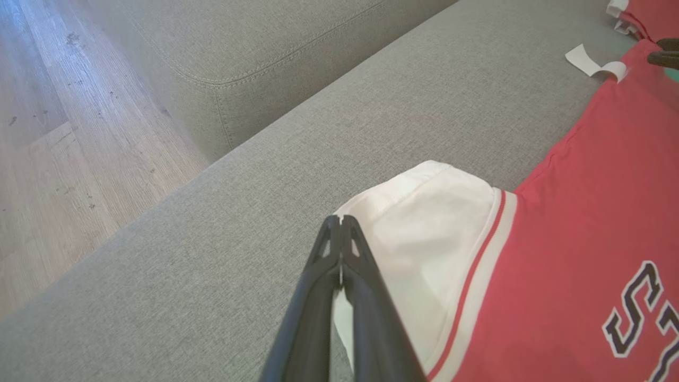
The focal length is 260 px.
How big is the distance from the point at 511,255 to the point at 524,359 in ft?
0.201

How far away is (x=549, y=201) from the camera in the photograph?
18.7 cm

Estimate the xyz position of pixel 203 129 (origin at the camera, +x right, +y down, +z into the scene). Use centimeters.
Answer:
(-19.6, -10.6, 37.2)

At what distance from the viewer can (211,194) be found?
224mm

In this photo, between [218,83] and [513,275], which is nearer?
[513,275]

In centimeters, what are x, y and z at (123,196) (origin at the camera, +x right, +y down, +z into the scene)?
(-53.9, -1.5, 63.2)

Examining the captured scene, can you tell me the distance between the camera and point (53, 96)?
2.524 ft

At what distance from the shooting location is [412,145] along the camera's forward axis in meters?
0.224

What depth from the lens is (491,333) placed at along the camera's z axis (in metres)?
0.150

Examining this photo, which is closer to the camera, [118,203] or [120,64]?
[118,203]

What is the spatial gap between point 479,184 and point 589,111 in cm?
15.4

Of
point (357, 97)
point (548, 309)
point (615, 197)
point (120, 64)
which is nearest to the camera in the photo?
point (548, 309)

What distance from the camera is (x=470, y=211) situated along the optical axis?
17.8 centimetres

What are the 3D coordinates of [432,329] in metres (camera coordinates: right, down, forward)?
(0.055, 0.075, 0.151)

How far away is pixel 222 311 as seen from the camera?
0.177 m

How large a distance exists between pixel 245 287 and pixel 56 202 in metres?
0.796

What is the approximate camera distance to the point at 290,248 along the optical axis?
192 mm

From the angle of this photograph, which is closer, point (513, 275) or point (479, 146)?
point (513, 275)

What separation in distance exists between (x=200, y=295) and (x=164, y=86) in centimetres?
34.0

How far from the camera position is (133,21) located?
14.75 inches

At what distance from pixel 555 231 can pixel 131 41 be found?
1.964 feet

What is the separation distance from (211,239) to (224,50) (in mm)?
263

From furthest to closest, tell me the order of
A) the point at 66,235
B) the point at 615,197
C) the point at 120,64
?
the point at 120,64, the point at 66,235, the point at 615,197
